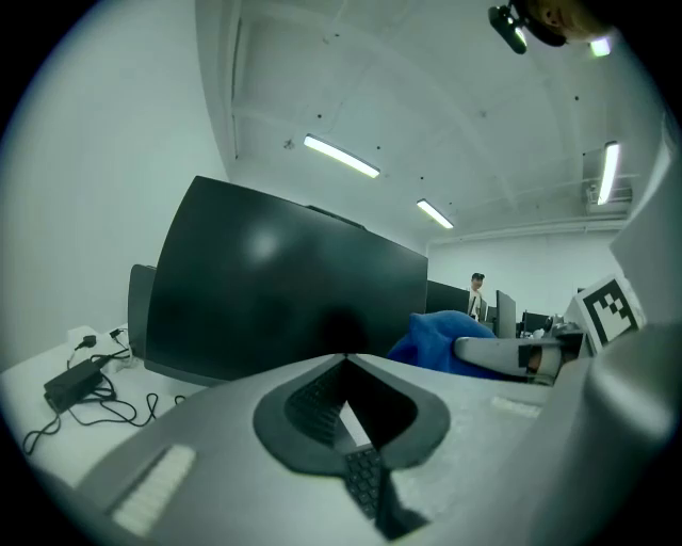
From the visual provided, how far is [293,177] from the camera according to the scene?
298.6 centimetres

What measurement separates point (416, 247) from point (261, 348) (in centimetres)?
470.2

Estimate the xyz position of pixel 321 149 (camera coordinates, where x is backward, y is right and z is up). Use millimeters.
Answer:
(-1865, -291, 1677)

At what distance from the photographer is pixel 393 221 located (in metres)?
3.99

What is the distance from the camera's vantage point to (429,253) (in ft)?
13.61

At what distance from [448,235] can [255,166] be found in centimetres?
482.5

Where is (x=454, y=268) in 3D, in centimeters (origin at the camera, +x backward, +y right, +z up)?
(-345.3, 271.6, 11.6)

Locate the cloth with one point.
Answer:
[437, 336]

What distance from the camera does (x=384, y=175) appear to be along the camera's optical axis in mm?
2800

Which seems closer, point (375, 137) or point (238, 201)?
point (238, 201)

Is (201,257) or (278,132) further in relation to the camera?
(278,132)

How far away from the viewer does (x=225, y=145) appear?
1920 mm

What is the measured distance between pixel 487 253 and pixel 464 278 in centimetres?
78.7

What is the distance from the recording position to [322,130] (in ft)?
6.78

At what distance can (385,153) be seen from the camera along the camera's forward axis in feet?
7.58

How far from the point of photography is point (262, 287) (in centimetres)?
22.9

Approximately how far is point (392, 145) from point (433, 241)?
9.212 feet

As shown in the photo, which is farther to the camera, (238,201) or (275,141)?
(275,141)
